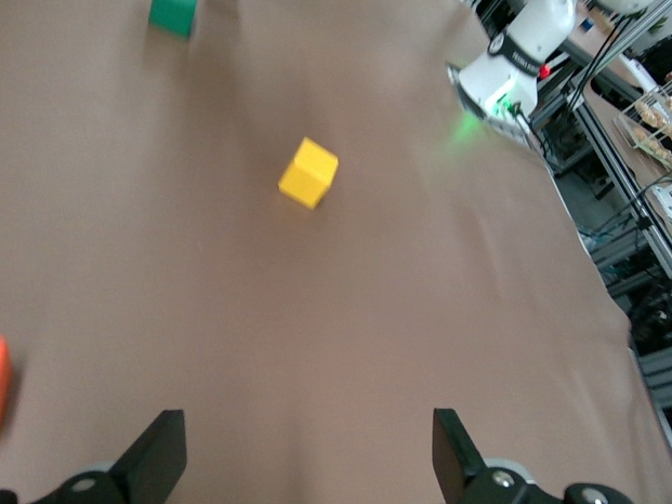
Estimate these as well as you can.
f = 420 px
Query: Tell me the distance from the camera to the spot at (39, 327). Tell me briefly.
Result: 30.7 cm or so.
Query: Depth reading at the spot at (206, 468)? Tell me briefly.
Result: Looks like 31.1 cm.
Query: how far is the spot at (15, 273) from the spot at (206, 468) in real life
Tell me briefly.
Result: 20.9 cm or so.
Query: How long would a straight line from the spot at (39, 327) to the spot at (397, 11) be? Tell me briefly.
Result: It's about 106.2 cm.
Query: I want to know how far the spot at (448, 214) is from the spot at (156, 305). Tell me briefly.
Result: Around 46.6 cm.
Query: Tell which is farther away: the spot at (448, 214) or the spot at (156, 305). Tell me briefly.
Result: The spot at (448, 214) is farther.
